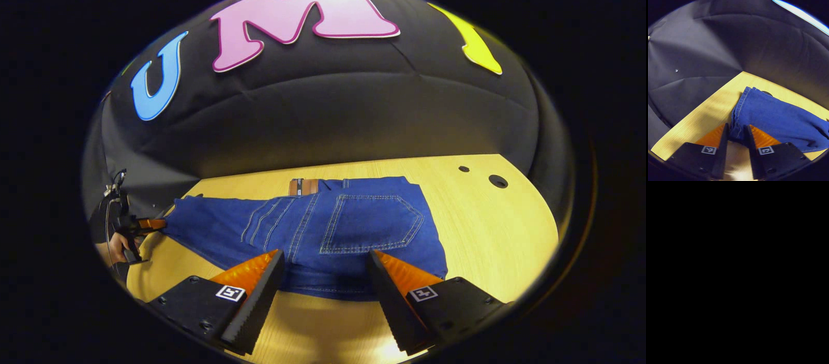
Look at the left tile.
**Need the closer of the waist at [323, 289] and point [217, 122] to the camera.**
the waist at [323, 289]

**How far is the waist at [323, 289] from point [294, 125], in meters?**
~0.347 m

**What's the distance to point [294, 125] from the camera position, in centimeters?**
~34.4 cm

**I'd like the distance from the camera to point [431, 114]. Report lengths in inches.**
~10.8 in

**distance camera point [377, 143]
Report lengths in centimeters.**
~35.7 cm

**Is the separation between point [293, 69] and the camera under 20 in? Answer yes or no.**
yes

